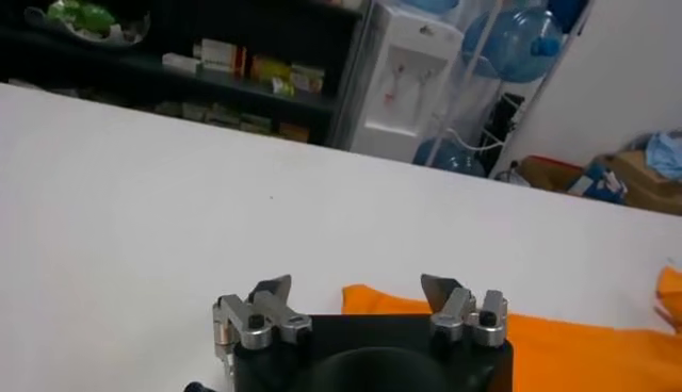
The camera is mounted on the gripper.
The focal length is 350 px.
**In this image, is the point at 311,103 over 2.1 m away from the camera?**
No.

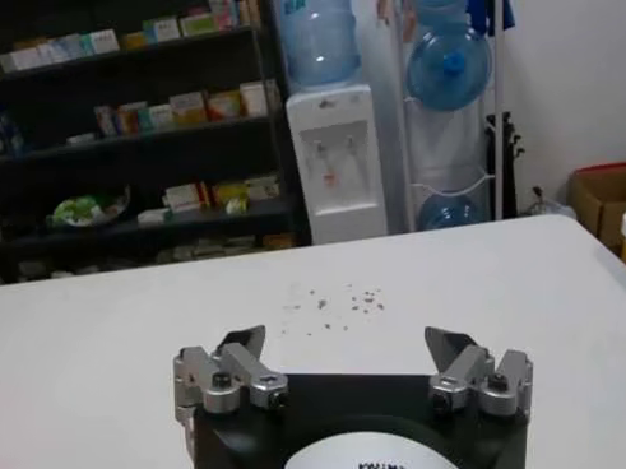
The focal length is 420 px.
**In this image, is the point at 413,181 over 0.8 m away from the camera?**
Yes.

